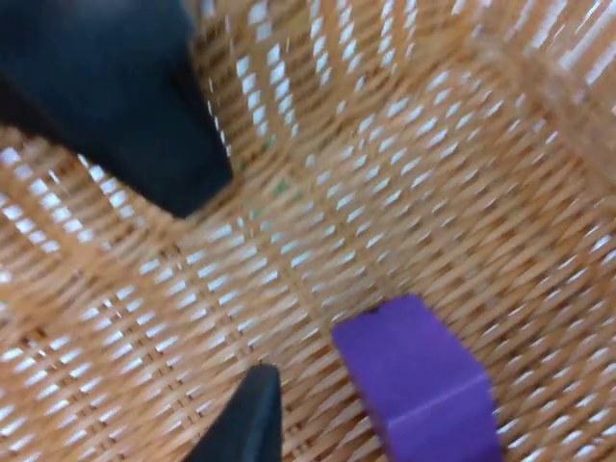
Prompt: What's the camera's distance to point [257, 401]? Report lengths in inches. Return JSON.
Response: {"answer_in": 3.8}

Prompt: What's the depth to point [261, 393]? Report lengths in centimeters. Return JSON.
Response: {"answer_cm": 10.0}

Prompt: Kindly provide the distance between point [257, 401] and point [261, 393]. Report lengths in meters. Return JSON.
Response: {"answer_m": 0.003}

